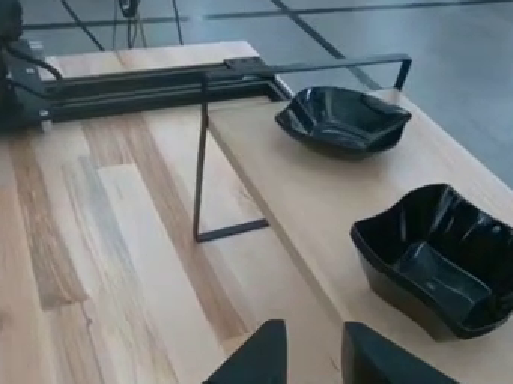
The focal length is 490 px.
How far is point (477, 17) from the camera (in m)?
3.22
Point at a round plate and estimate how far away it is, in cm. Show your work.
Position in the image: (343, 121)
Opposite edges: (290, 101), (398, 140)
Size in pixels = sqrt((398 - 290)**2 + (140 - 101)**2) = 115 px
Physical size ~ 8.8 cm
Distance from the camera = focal length * physical size / size in pixels = 490 * 8.8 / 115 = 37.5 cm
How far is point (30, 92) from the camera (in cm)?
59.4
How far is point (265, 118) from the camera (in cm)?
40.8
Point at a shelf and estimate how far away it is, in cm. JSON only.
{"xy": [388, 318], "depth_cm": 28.4}
